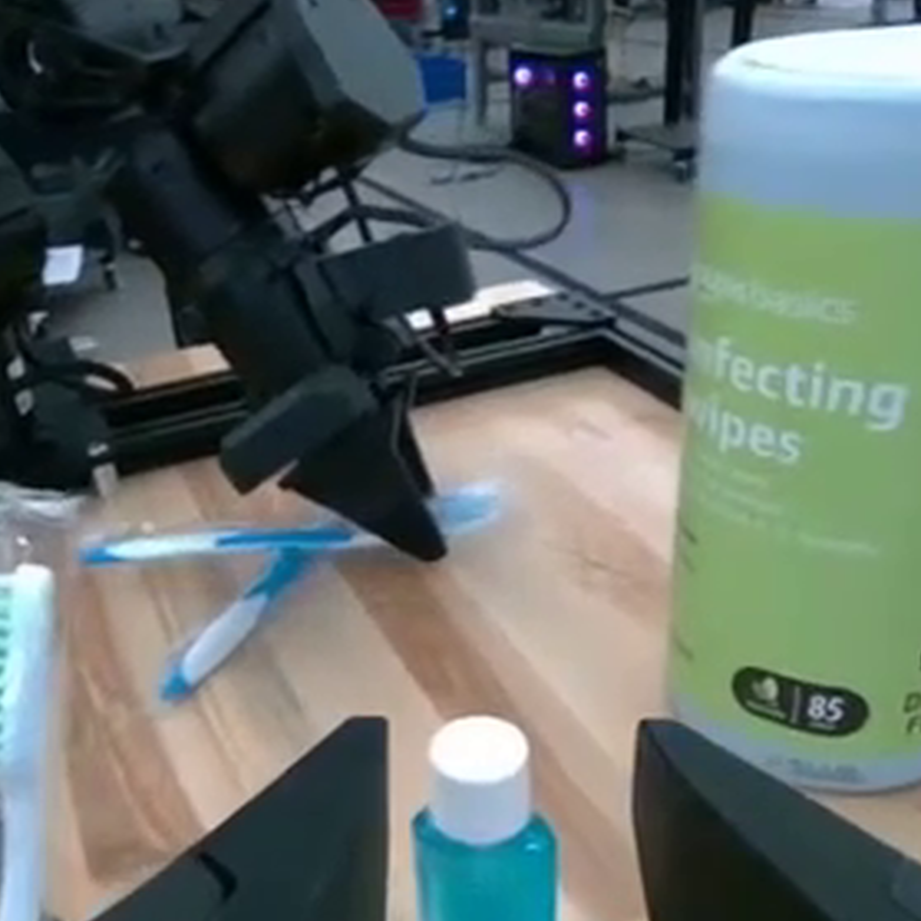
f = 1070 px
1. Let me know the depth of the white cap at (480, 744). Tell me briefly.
Approximately 24.6 cm.
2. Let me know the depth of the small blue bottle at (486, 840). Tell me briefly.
Its depth is about 24.7 cm.
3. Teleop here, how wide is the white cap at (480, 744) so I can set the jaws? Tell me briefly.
Looks like 2.1 cm.
